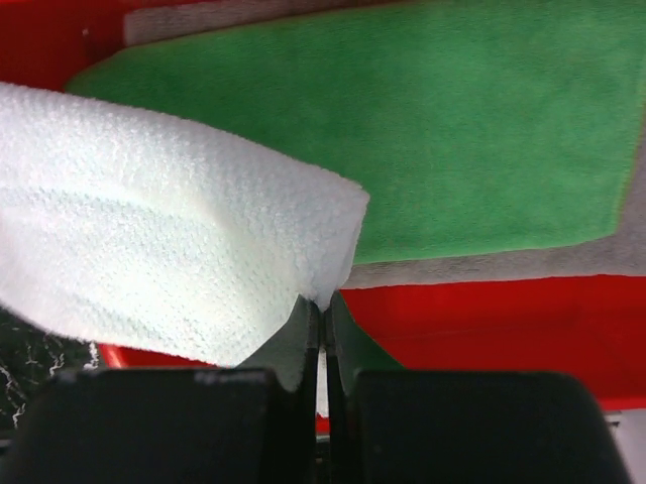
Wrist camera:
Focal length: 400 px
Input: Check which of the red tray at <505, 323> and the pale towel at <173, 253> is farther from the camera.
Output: the red tray
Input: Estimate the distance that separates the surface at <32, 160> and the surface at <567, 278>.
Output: 35.5cm
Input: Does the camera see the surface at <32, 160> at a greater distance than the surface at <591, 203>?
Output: no
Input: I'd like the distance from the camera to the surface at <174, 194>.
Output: 15.1cm
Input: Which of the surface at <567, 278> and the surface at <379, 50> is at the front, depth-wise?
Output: the surface at <379, 50>
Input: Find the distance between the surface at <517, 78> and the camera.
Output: 20.0cm
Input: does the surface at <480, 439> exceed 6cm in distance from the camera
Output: no
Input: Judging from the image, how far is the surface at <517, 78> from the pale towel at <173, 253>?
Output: 18.8cm
